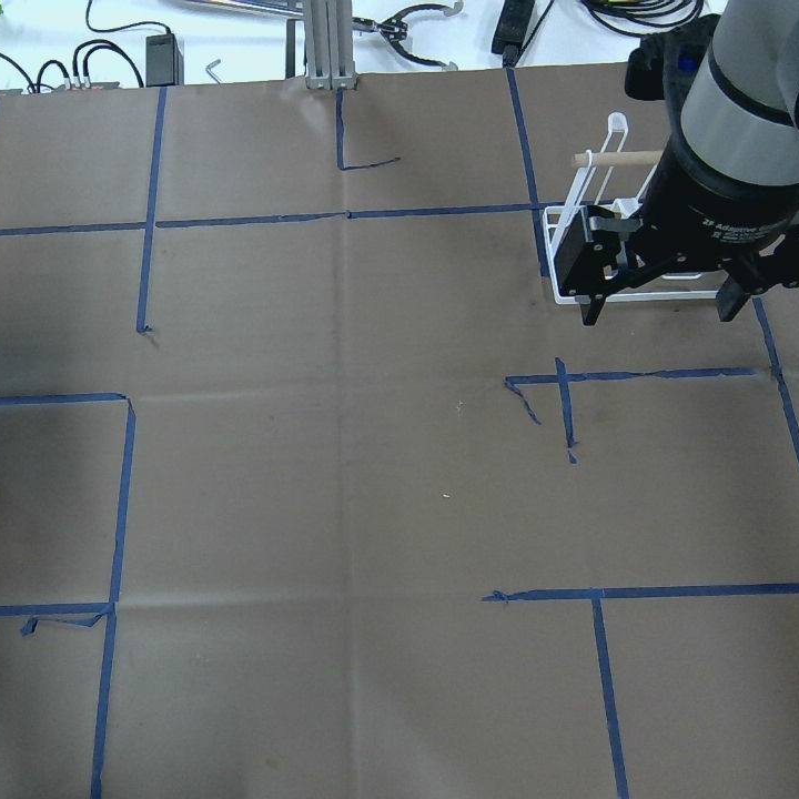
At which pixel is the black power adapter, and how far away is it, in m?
(163, 59), 1.208 m
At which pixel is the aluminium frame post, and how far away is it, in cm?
(329, 60), 102.7 cm
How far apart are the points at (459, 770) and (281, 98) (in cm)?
85.8
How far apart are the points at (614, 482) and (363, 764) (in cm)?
38.5
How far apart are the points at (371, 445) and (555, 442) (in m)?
0.200
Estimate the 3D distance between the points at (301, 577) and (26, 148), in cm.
70.2
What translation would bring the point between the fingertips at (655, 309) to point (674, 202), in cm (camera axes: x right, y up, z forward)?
-4.6, 4.0, -13.3
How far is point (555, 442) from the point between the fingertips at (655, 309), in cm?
32.2
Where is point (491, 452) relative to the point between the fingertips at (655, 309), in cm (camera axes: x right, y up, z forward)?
-5.0, -12.1, 30.4
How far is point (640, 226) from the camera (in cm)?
45.3
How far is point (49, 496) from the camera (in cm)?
85.4
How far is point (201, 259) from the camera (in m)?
0.965
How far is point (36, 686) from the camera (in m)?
0.769
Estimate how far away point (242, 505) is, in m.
0.832
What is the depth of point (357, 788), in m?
0.715
